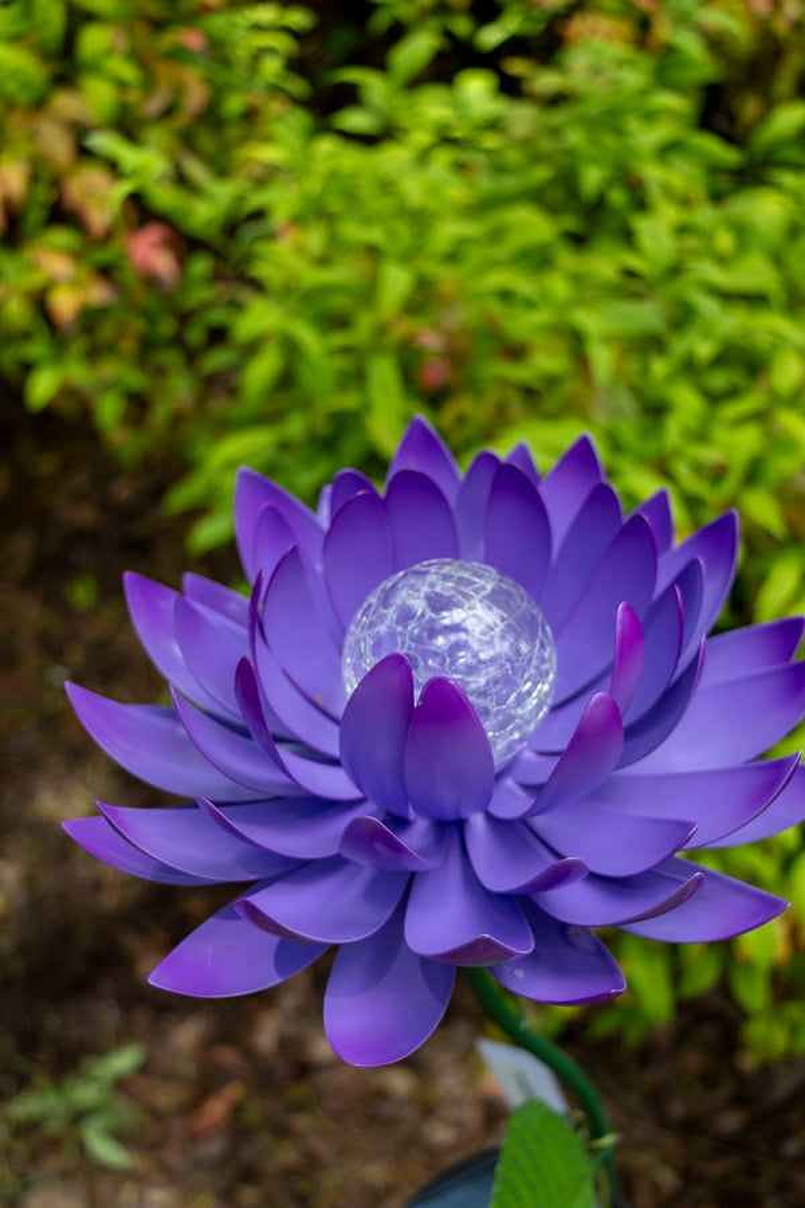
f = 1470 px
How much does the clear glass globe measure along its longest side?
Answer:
78 millimetres
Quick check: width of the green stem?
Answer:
8 millimetres
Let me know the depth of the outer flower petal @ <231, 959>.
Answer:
520 millimetres
